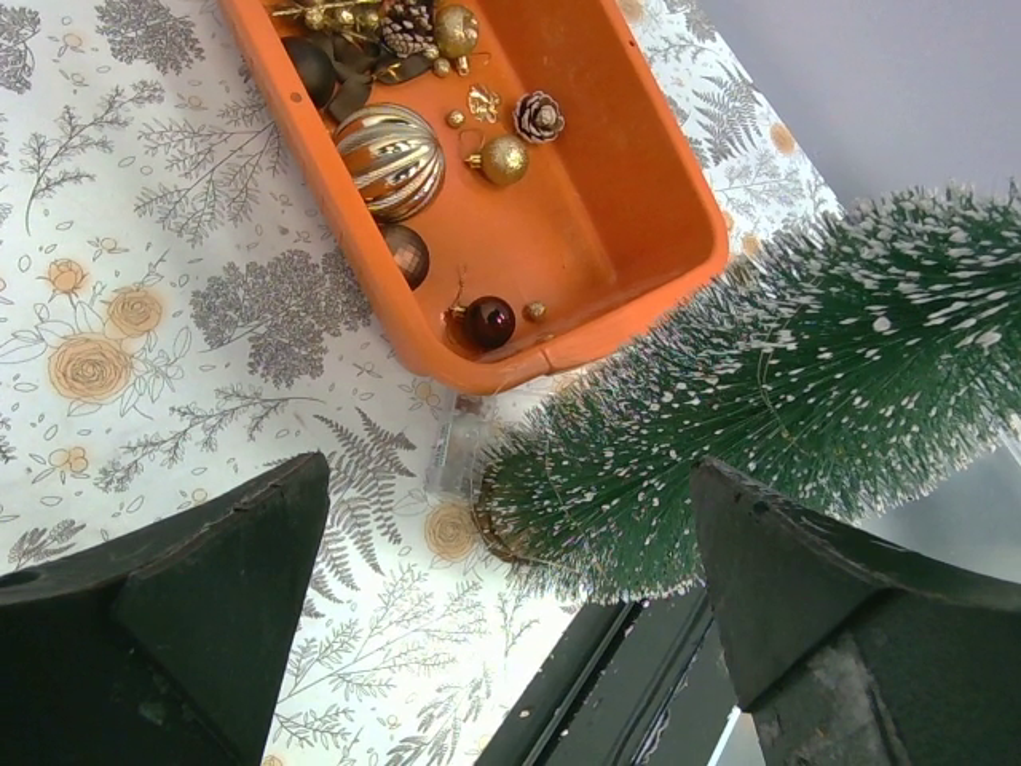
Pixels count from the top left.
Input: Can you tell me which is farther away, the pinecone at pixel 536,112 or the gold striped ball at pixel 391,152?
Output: pinecone
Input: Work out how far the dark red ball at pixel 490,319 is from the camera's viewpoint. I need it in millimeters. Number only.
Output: 436
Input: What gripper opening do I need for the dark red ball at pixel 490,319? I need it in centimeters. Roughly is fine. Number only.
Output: 3
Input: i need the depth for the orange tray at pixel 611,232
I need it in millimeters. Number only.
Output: 529
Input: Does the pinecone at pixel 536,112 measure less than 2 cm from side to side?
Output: no
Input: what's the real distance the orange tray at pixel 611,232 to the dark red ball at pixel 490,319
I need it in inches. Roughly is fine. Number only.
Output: 6
